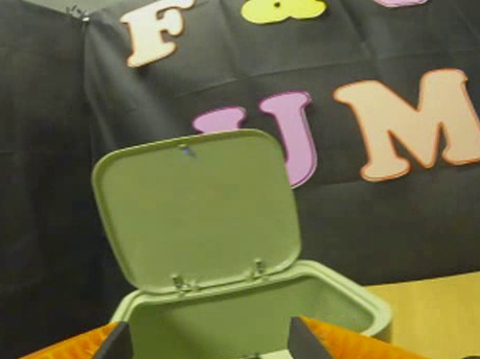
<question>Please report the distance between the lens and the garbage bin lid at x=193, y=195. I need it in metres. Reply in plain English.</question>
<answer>The distance between the lens and the garbage bin lid at x=193, y=195 is 0.355 metres.</answer>
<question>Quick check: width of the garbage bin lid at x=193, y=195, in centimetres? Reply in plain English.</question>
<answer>The physical width of the garbage bin lid at x=193, y=195 comes out to 21.2 centimetres.</answer>
